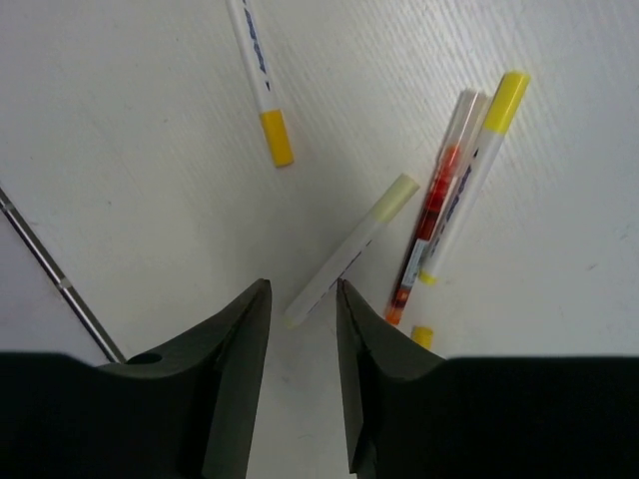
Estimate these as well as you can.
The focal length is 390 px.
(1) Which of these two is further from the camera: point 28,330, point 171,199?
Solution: Point 28,330.
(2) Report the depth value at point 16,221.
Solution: 0.272 m.
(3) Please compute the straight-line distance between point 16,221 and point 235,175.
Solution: 0.167 m.
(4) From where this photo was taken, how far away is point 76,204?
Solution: 0.263 m.
